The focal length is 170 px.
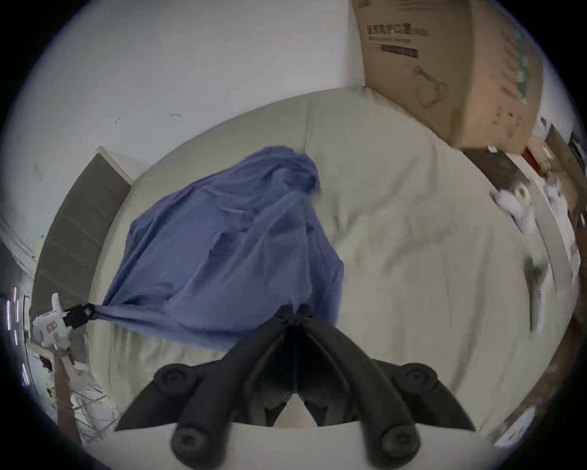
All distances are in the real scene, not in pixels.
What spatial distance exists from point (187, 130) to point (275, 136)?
62.8 centimetres

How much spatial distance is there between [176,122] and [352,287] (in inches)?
41.05

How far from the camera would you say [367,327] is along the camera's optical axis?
175mm

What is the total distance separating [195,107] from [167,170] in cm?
34.6

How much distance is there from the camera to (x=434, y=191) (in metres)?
0.24

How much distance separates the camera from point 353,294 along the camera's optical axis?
0.654ft

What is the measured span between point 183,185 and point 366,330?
577 millimetres

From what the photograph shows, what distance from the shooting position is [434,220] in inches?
8.36

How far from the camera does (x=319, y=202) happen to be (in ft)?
0.93

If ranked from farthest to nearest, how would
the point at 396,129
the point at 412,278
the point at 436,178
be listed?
the point at 396,129
the point at 436,178
the point at 412,278

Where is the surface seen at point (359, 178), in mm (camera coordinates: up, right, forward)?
(103, 119, 288)

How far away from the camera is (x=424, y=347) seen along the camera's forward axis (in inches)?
5.51

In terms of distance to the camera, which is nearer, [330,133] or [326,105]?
[330,133]

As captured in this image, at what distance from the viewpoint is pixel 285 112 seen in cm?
54.0

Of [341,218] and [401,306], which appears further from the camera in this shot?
[341,218]

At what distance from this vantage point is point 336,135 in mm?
376

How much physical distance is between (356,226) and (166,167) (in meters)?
0.85

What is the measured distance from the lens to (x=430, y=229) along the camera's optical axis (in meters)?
0.21

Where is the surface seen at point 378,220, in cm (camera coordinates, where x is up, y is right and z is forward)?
(2.2, 12.7, 23.9)

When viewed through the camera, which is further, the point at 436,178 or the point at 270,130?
the point at 270,130

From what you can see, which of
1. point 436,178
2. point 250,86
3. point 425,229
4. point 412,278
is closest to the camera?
point 412,278

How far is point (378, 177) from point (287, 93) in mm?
685

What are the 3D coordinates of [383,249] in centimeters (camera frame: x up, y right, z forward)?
(-1.9, 12.3, 21.7)
